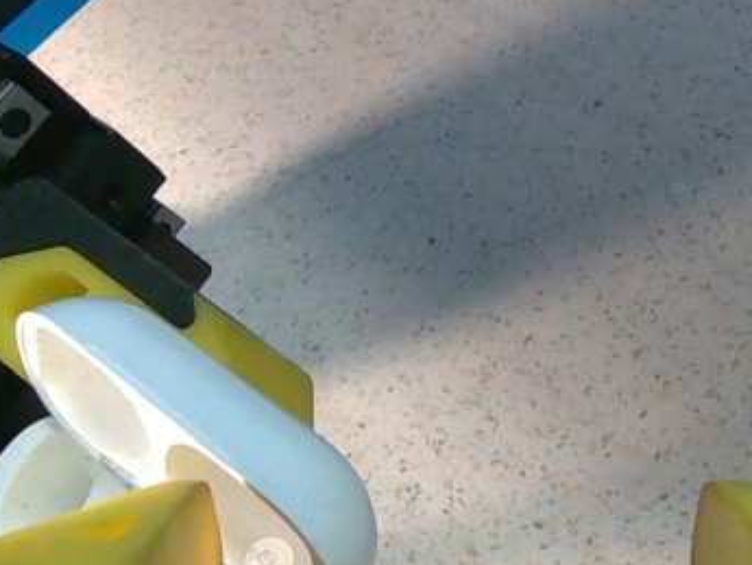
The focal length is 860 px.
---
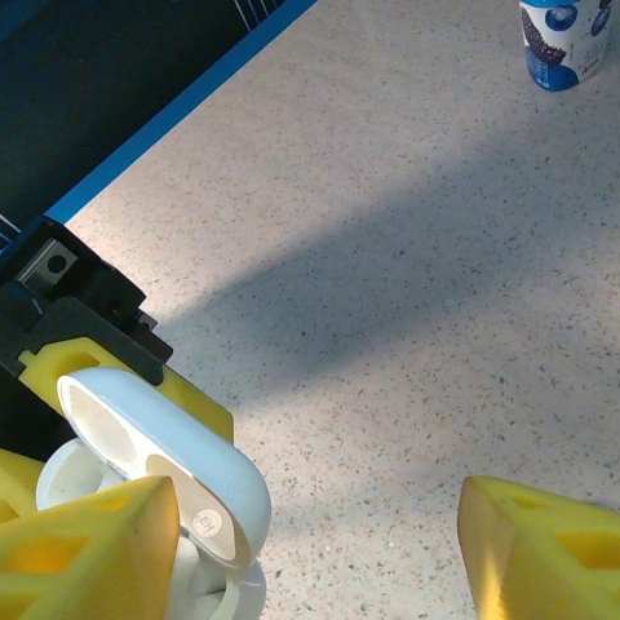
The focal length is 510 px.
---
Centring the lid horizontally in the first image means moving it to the right.
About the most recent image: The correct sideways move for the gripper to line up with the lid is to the left.
